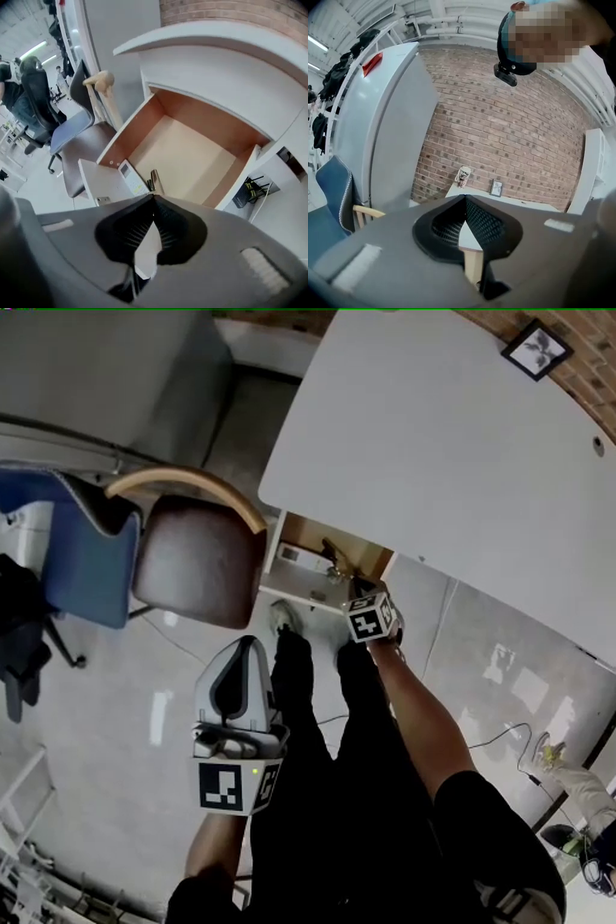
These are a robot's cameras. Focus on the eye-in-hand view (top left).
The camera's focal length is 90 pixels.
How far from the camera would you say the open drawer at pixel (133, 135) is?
27.5 cm
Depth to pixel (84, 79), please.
32.0 cm
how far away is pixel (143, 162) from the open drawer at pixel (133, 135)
9.3 cm
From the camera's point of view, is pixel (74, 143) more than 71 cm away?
nope
